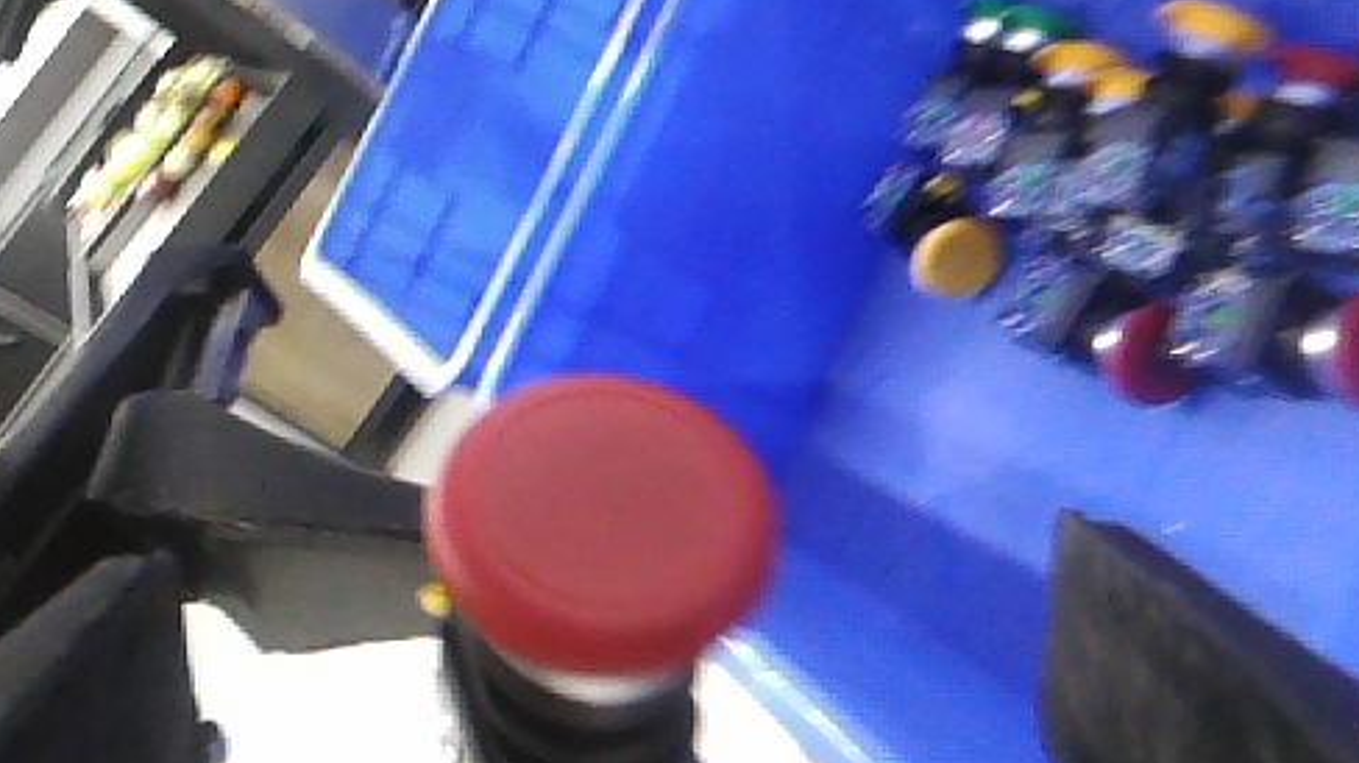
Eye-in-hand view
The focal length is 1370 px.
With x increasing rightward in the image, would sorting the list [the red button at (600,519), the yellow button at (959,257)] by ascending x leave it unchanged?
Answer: yes
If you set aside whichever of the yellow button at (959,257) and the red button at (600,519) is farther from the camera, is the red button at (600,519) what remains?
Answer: yes
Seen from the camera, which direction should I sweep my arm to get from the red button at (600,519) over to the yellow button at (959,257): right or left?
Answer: right
